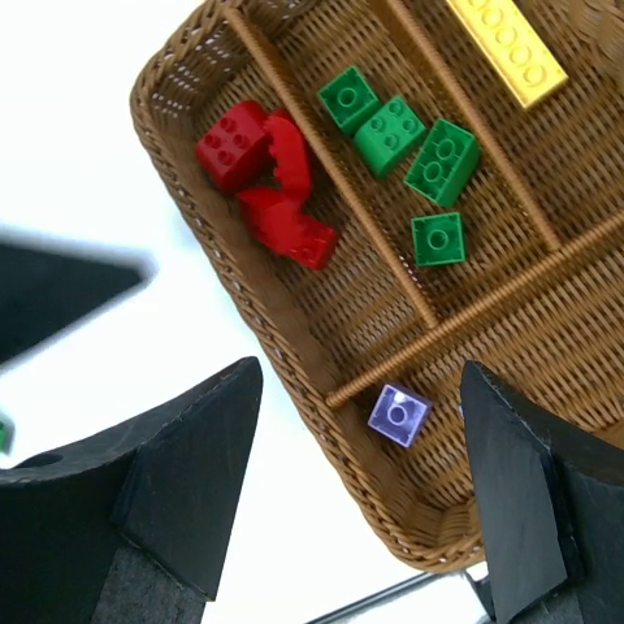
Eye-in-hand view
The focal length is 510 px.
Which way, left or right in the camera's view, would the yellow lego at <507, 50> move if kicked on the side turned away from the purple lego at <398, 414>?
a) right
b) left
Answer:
b) left
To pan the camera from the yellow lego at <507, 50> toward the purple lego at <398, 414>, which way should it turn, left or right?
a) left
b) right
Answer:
a) left
